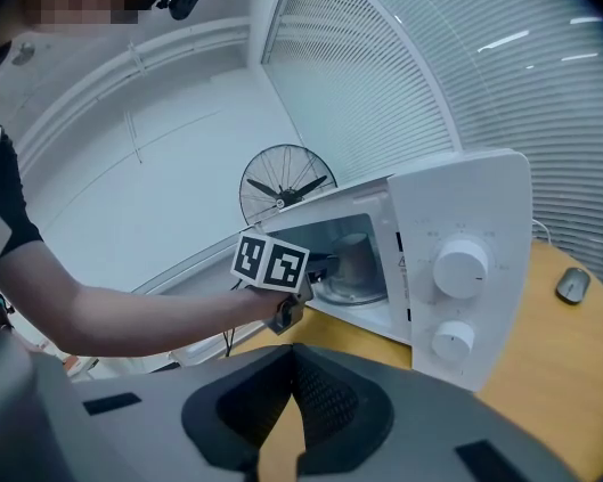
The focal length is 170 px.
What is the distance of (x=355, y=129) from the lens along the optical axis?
2.858 ft

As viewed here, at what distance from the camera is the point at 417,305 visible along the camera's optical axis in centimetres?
14.4

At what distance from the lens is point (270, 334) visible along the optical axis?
38.3cm

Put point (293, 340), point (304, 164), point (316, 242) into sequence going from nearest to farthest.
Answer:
point (293, 340) < point (316, 242) < point (304, 164)

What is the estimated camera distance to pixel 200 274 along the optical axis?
347mm

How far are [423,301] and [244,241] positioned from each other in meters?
0.223

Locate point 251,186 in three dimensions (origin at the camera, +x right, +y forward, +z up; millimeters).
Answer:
(-377, 1267, 422)

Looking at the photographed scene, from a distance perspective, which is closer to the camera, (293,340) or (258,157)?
(293,340)

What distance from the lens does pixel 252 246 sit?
0.722 feet

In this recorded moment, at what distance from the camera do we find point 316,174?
1.113m

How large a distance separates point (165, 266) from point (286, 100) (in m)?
1.773

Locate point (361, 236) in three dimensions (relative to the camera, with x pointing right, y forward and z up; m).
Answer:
(0.124, 0.348, 0.011)

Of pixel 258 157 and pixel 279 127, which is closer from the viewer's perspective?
pixel 258 157

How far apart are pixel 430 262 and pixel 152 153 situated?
6.591 feet

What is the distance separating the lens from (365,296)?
31.6 centimetres

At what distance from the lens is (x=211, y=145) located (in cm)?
136.8

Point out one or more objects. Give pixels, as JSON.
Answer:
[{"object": "dials", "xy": [462, 269]}]

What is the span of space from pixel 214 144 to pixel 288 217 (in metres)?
1.559
